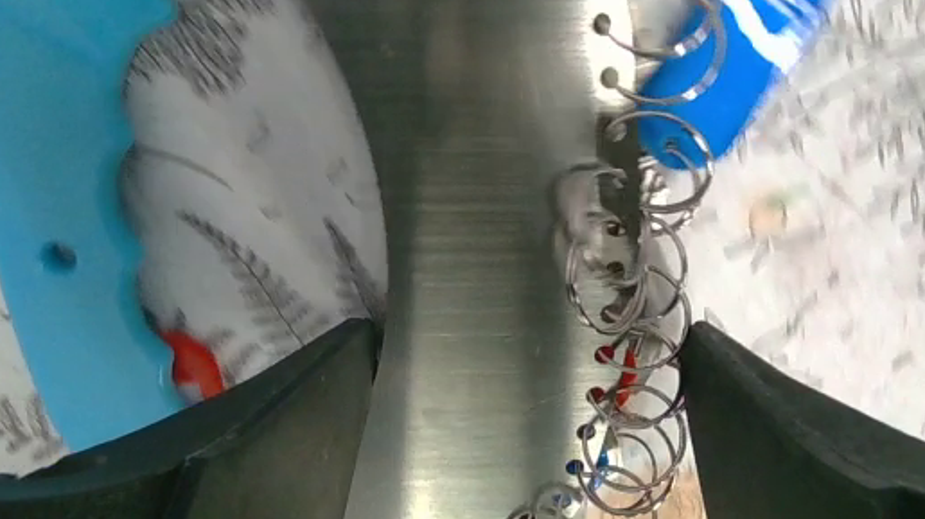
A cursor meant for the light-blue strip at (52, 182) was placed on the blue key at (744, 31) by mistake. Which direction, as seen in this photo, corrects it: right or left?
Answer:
left
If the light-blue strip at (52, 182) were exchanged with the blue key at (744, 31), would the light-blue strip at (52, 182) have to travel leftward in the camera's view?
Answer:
no
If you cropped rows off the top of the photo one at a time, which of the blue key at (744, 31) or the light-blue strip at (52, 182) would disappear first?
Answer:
the blue key
